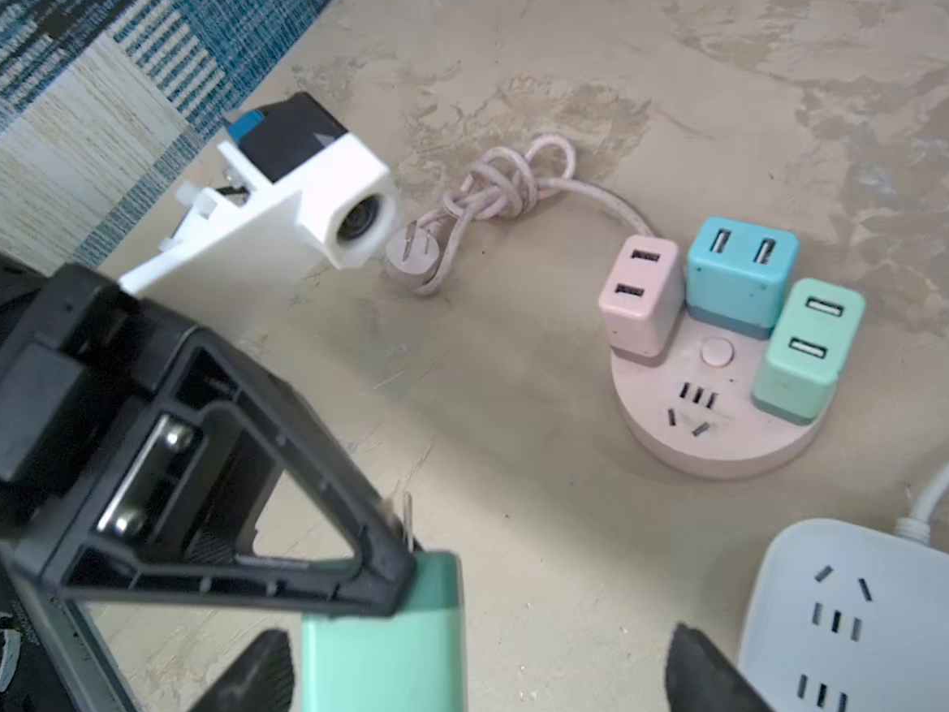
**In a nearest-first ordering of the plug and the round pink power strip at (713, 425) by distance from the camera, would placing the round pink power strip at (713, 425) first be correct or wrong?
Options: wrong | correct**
wrong

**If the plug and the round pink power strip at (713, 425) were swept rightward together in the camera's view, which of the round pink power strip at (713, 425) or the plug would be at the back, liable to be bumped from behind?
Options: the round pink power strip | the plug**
the plug

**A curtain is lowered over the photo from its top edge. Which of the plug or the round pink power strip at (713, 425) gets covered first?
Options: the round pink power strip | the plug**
the round pink power strip

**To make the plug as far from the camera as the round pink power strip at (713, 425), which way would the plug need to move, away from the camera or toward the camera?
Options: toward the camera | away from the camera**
away from the camera

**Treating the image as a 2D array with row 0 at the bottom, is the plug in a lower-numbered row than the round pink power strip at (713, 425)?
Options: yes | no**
yes

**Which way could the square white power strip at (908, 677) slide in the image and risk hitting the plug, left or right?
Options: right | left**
left

